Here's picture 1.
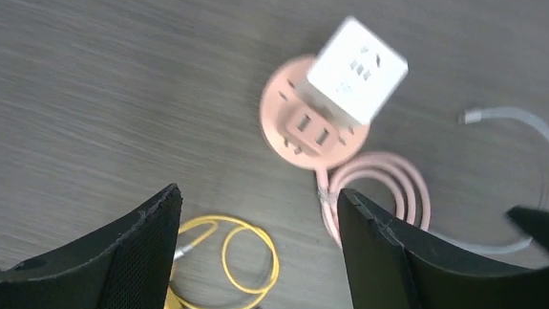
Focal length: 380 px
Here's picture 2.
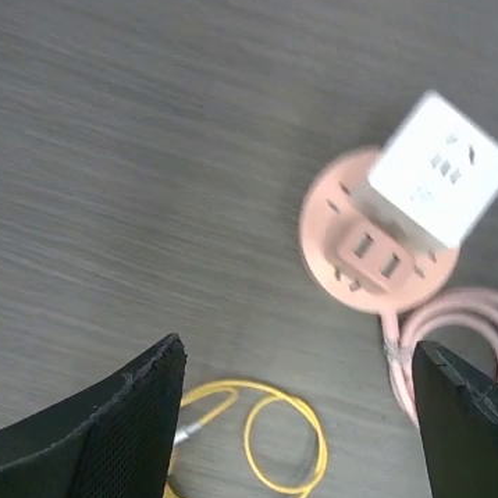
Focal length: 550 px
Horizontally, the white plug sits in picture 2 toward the right.
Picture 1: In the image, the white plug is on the right.
